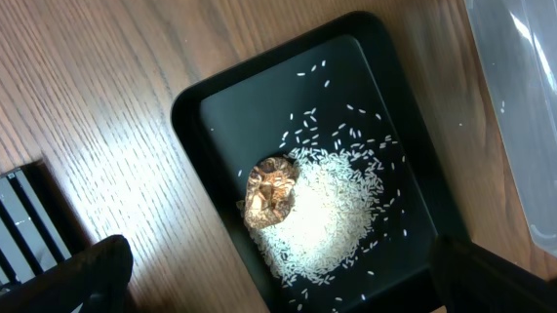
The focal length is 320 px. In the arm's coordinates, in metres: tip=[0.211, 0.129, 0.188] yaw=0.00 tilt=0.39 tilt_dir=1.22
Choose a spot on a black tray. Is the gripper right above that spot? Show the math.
Black tray: at (232, 111)
Spot straight below the gripper: (250, 154)
Gap right in the image ~ -0.015 m
Gap up in the image ~ 0.040 m
Image right, in the arm's axes = (cos(yaw), sin(yaw)) = (cos(0.00), sin(0.00)) = (1.000, 0.000)
Image up, in the arm's axes = (-sin(yaw), cos(yaw)) = (0.000, 1.000)
Move = gap right * image right + gap up * image up = -0.015 * (1.000, 0.000) + 0.040 * (0.000, 1.000) = (-0.015, 0.040) m
New position = tip + move = (0.211, 0.129) + (-0.015, 0.040) = (0.196, 0.169) m
Length of the move = sqrt((-0.015)**2 + 0.040**2) = 0.043 m
Lined up (within 0.02 m)? 0.043 >= 0.02, so no
